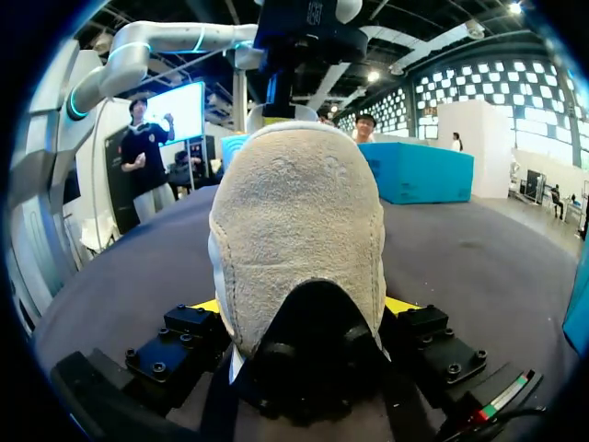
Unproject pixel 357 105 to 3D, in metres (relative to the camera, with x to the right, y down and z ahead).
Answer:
(1.954, -4.705, 6.324)

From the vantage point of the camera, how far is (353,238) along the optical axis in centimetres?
7.0

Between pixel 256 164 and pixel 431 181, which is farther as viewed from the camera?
pixel 431 181

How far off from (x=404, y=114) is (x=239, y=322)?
23.201 ft

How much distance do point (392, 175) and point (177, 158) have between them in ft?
14.803

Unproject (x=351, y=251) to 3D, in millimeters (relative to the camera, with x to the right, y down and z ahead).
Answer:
(16, 9, 69)

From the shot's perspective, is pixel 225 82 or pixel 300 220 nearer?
pixel 300 220

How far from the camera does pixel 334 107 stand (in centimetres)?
634.5

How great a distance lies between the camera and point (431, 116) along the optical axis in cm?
427.0

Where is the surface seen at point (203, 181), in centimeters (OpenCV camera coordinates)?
(-200.1, -85.7, 330.1)

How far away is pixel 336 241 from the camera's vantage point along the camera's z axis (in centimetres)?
6.7

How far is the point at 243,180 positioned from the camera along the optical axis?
0.225ft

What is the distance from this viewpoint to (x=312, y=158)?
68 mm

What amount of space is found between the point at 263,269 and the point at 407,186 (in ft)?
1.335

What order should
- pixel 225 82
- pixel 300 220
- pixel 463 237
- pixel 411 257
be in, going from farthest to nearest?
pixel 225 82
pixel 463 237
pixel 411 257
pixel 300 220

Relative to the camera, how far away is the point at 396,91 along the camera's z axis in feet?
16.497

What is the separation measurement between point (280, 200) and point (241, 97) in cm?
626.8

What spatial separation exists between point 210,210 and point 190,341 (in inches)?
17.09

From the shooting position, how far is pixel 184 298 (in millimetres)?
148

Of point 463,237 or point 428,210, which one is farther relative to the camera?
point 428,210

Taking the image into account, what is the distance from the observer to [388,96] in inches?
213.04

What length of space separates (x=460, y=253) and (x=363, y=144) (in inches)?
16.29

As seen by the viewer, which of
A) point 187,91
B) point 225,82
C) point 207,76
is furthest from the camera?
point 225,82
